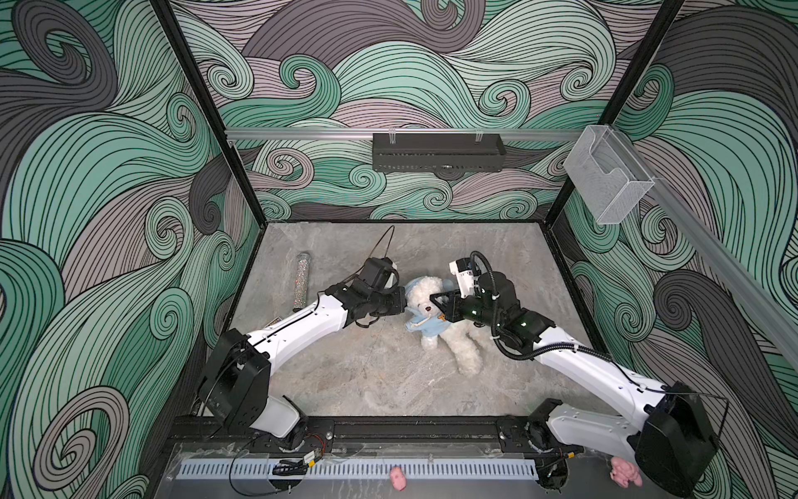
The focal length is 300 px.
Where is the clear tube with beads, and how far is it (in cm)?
(302, 259), 105.5 cm
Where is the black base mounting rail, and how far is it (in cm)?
(374, 434), 76.1 cm
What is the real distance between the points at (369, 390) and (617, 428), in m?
0.552
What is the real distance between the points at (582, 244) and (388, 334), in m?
0.755
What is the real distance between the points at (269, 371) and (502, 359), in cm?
67.8
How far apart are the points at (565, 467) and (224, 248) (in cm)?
114.0
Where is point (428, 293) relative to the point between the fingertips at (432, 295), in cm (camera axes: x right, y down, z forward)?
-1.3, -0.7, -1.3
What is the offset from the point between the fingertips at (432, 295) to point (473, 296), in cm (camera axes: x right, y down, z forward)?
8.1, -1.3, -9.1
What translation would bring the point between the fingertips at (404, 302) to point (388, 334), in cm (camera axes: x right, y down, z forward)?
-4.6, 11.3, 8.6
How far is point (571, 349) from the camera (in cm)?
51.4
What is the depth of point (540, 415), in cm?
65.4
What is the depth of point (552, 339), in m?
0.541
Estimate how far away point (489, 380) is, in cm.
84.0
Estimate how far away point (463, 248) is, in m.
1.134
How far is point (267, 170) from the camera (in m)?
1.095
